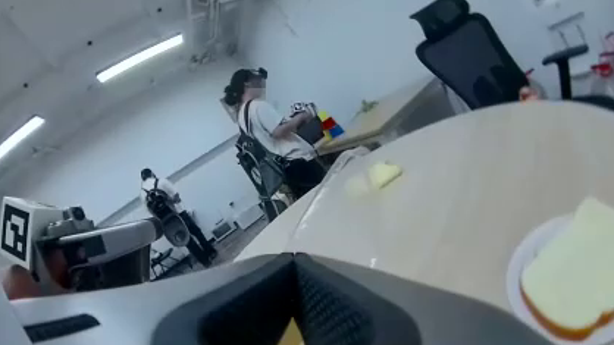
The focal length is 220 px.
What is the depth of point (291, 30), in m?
2.770
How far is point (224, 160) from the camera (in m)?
3.882
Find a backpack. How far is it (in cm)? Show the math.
Pixel: (263, 166)
Edges: (239, 123), (277, 190)
Size in the image = √((277 − 239)² + (190 − 123)²) = 77 px
Real size ≈ 48.8 cm
Distance = focal length × real size ÷ size in the image = 220 × 48.8 ÷ 77 = 139.4 cm
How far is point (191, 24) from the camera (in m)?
2.727
